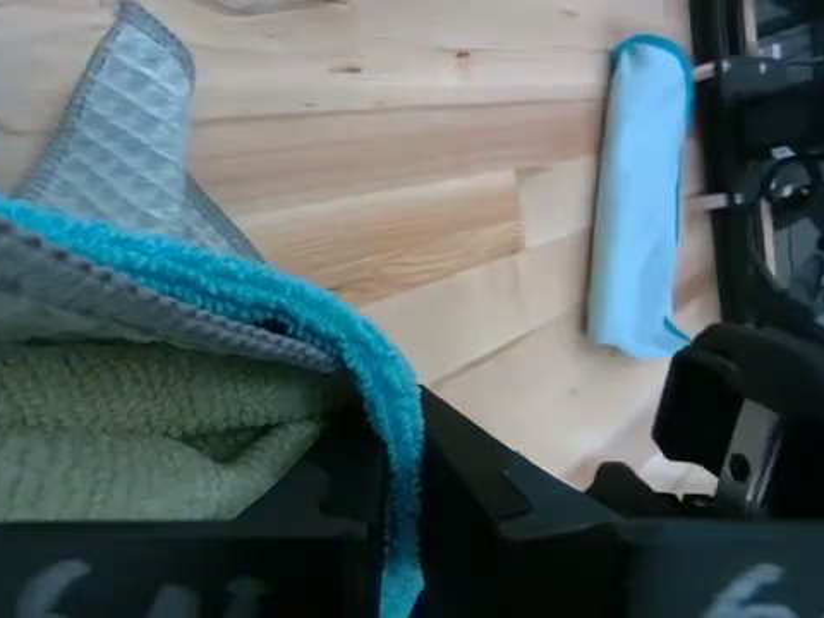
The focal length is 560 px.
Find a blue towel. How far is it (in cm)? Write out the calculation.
Position in the image: (636, 229)
Edge pixels: (637, 356), (643, 35)
Apparent size = √((643 - 637)² + (356 - 35)²) = 321 px
Actual size ≈ 21.0 cm
Distance = focal length · actual size / apparent size = 560 · 21.0 / 321 = 36.6 cm
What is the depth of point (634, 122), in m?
0.355
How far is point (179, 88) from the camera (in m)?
0.172
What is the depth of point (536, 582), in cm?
4.7
